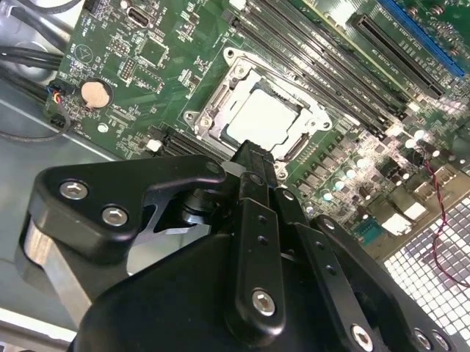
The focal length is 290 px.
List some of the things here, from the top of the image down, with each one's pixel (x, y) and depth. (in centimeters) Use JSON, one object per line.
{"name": "black cable", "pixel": [20, 13], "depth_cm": 20.6}
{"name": "black cable", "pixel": [19, 51], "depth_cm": 21.1}
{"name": "black cable", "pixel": [32, 62], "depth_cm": 21.6}
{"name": "black cable", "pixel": [34, 90], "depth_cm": 23.1}
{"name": "red wire", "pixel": [56, 97], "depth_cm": 20.1}
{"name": "green motherboard", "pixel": [348, 99], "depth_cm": 22.8}
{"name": "black cable", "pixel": [67, 124], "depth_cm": 21.6}

